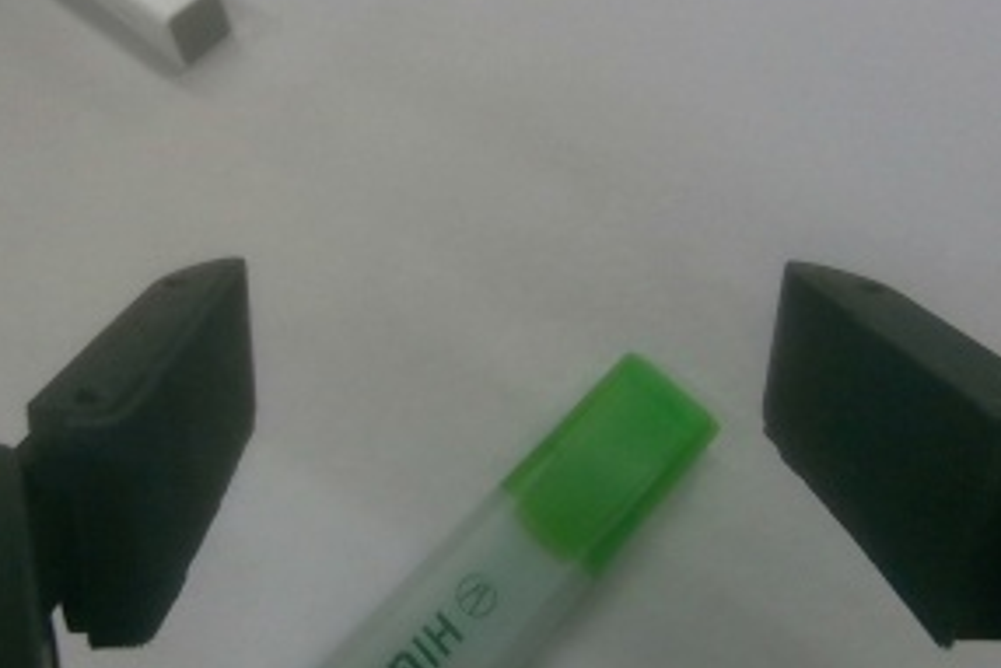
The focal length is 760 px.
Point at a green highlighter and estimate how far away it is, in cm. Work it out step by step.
Pixel: (523, 550)
Opposite edges: (483, 509), (575, 599)
Size in the image = √((575 - 483)² + (599 - 509)²) = 129 px
Actual size ≈ 2.2 cm
Distance from the camera = focal length × actual size / size in the image = 760 × 2.2 / 129 = 13.0 cm
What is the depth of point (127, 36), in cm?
22.1
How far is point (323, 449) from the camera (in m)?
0.16
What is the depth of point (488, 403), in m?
0.17
